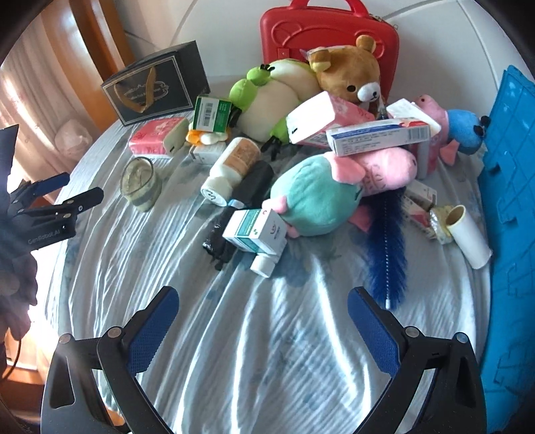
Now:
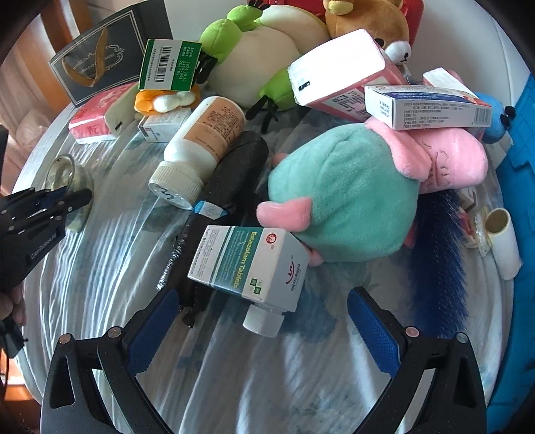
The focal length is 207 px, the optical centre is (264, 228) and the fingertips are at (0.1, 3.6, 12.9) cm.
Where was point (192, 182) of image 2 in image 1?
[227, 188]
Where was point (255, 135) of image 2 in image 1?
[265, 163]
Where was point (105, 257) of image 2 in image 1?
[163, 233]
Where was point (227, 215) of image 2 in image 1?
[246, 207]
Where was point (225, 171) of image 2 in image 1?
[246, 184]
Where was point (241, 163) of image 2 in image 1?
[256, 179]
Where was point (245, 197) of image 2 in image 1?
[257, 198]
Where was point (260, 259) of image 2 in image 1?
[258, 221]
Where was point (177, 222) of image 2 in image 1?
[216, 213]
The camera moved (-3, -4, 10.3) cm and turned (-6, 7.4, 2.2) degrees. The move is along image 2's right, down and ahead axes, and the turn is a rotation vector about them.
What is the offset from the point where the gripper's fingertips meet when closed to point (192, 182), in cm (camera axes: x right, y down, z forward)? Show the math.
Match in image 1: (227, 188)
Lens distortion: too large to triangulate
Estimated depth ≈ 14.3 cm
Right of the camera ≈ -5.2 cm
Down from the camera ≈ -3.4 cm
Offset = (right, down, depth) - fingertips = (-5.2, -3.4, 14.3) - (0.1, 3.6, 12.9) = (-5.3, -7.0, 1.4) cm
Between the fingers? no
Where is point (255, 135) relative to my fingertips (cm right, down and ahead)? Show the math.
Match in image 1: (265, 163)
Lens distortion: small
Corrected for the turn = (265, 163) rotated by (6, -7.4, -2.2) degrees = (235, 138)
Disparity in x = 235 - 255 = -20 px
Pixels from centre = 235 - 264 = -29 px
Depth = (focal length · move right - pixels from centre · move ahead) / disparity = (207 · (-3) - (-29) · 10.3) / (-20) = (-621 - (-298.7)) / (-20) = -322.3 / (-20) = 16.1 cm
Right of the camera ≈ -0.7 cm
Down from the camera ≈ -7.8 cm
Offset = (right, down, depth) - fingertips = (-0.7, -7.8, 16.1) - (0.1, 3.6, 12.9) = (-0.8, -11.4, 3.2) cm
Between the fingers? no
